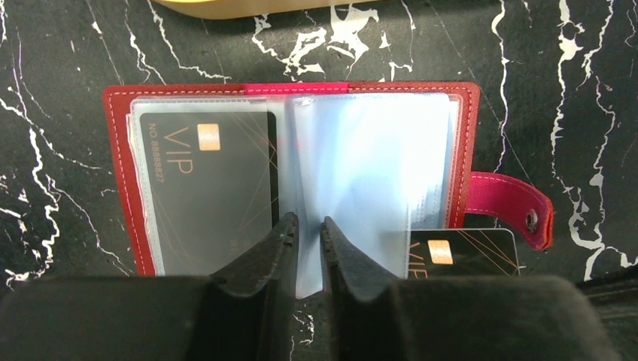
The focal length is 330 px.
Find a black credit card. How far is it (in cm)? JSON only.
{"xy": [209, 150], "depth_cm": 13.5}
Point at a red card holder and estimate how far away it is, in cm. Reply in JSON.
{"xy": [486, 193], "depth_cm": 15.3}
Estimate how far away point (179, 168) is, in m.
0.136
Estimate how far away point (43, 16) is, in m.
0.123
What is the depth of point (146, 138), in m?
0.133
